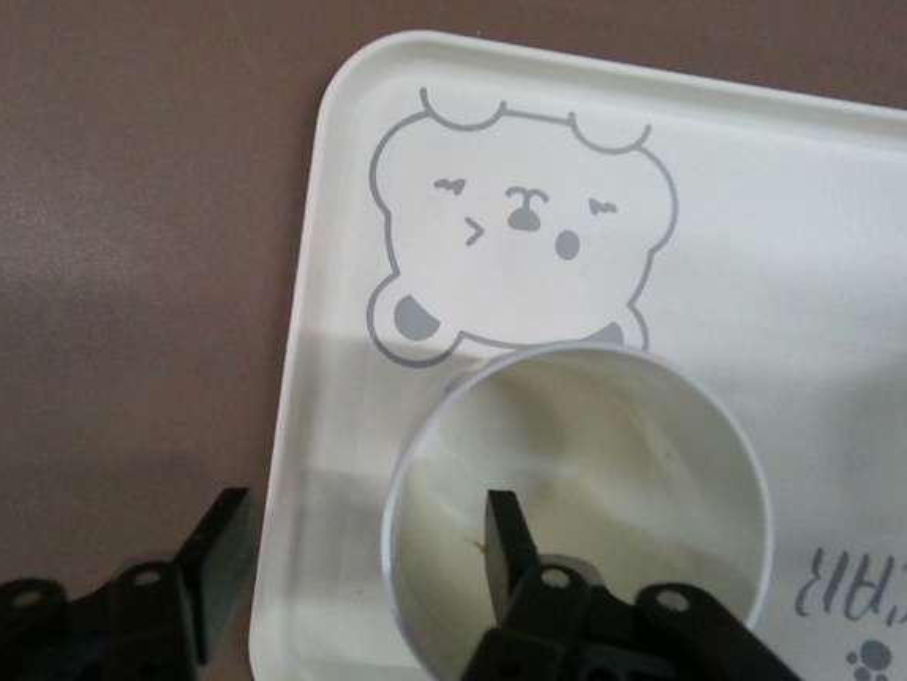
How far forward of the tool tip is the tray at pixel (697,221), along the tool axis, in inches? about 2.0 in
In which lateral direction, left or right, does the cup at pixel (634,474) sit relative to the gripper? right
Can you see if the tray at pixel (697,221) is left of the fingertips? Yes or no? no
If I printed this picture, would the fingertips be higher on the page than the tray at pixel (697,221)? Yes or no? no
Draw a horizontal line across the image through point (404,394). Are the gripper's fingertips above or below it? below
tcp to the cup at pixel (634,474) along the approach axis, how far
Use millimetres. about 8 mm
